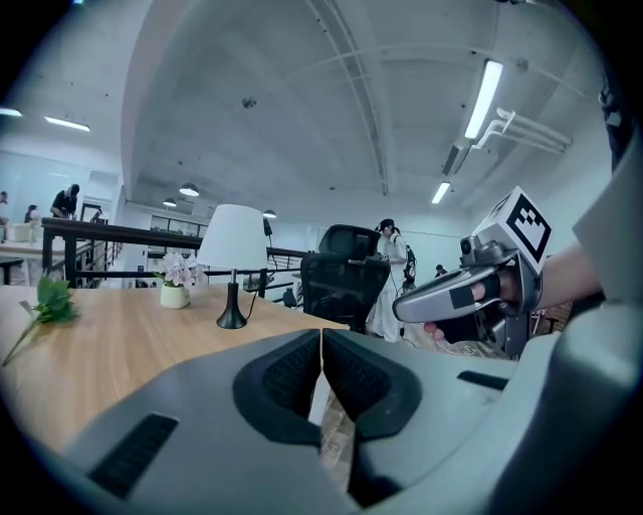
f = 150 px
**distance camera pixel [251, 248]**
Depth: 16.4 in.

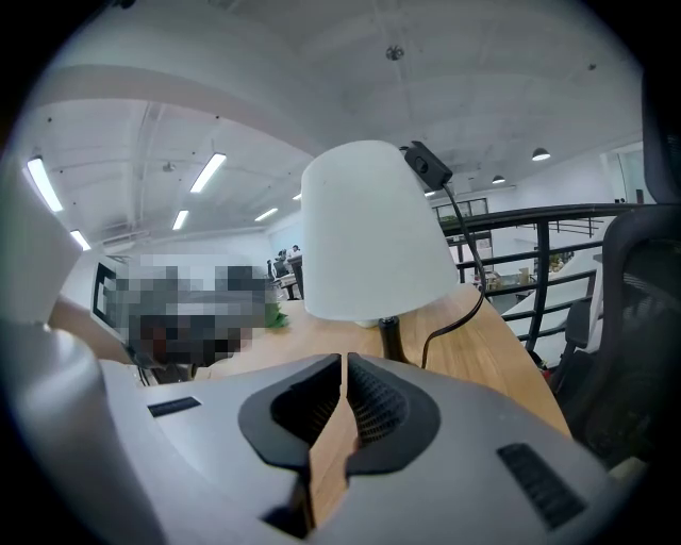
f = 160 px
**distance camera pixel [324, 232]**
Depth: 6.4 in.

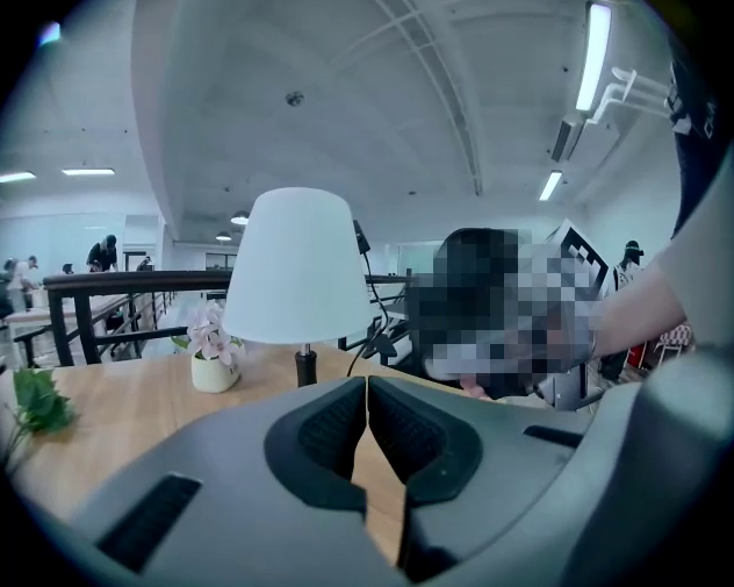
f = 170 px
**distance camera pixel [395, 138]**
Depth: 110.0 in.

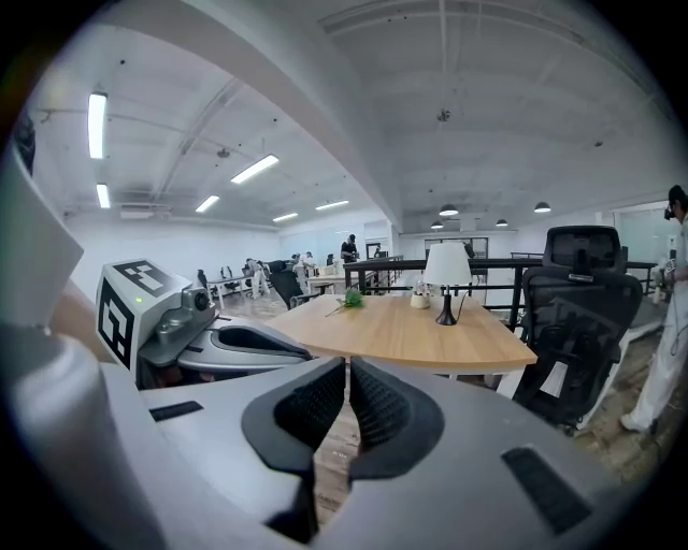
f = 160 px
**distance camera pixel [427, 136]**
Depth: 109.9 in.

